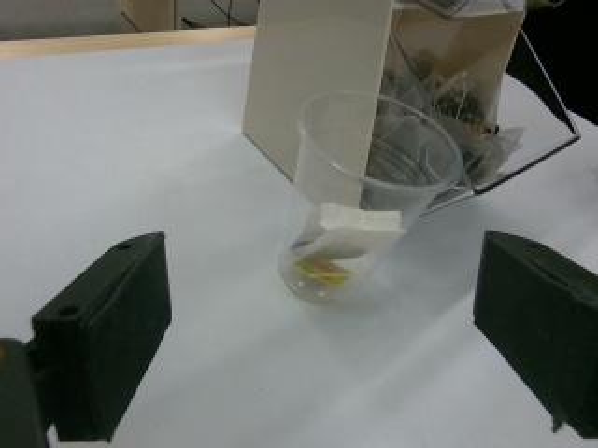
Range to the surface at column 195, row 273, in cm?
21.3 centimetres

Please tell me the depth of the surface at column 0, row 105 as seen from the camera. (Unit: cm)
27.0 centimetres

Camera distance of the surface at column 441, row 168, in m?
0.180 metres

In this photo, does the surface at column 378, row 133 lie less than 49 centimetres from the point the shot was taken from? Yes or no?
yes

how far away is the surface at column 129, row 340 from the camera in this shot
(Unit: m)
0.076 metres

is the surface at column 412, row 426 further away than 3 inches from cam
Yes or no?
yes

